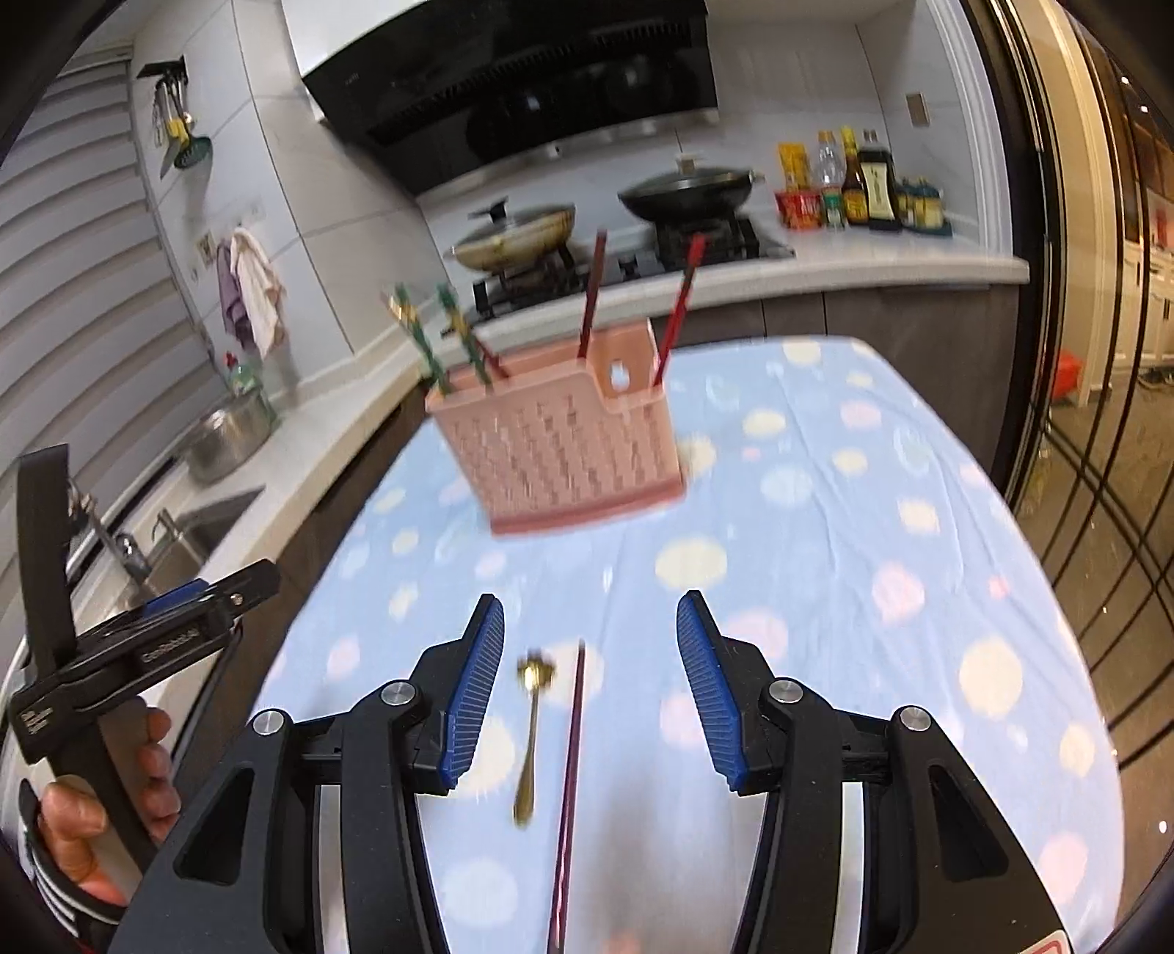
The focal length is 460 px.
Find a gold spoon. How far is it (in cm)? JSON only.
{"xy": [536, 671], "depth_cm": 28.6}
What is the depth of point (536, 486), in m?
0.385
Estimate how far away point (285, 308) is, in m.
0.788
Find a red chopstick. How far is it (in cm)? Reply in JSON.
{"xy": [670, 332], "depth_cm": 32.9}
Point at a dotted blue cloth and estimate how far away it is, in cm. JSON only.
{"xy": [837, 531], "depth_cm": 31.1}
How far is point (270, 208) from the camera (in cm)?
63.4
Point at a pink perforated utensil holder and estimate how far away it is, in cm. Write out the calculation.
Position in the image: (569, 442)
Opposite edges: (457, 460), (667, 407)
Size in pixels = √((667 - 457)² + (460 - 407)²) = 217 px
True size ≈ 17.7 cm
Depth = focal length × true size / size in pixels = 460 × 17.7 / 217 = 37.5 cm
